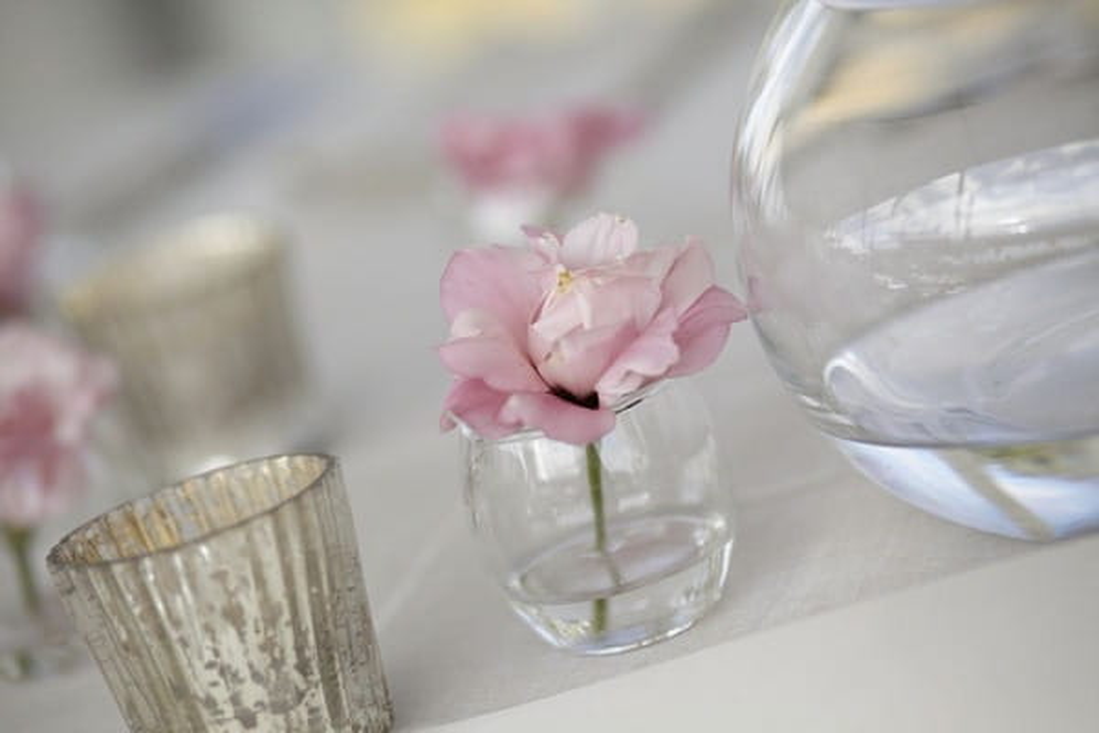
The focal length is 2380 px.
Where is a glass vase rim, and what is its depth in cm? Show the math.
Location: (200, 537)
Endpoints: (46, 563), (336, 464)
Size in pixels = √((336 - 46)² + (563 - 464)²) = 306 px
Actual size ≈ 6.7 cm
Depth = focal length · actual size / size in pixels = 2380 · 6.7 / 306 = 52.1 cm
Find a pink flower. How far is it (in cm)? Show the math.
Location: (576, 328)
Endpoints: (444, 361), (726, 292)
Size in pixels = √((726 - 444)² + (361 - 292)²) = 290 px
Actual size ≈ 6.3 cm
Depth = focal length · actual size / size in pixels = 2380 · 6.3 / 290 = 51.7 cm
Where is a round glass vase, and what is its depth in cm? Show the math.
Location: (607, 525)
Endpoints: (484, 556), (728, 492)
Size in pixels = √((728 - 484)² + (556 - 492)²) = 252 px
Actual size ≈ 5.7 cm
Depth = focal length · actual size / size in pixels = 2380 · 5.7 / 252 = 53.8 cm
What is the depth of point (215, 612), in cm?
50.3
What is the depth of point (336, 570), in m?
0.519
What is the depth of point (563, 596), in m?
0.539
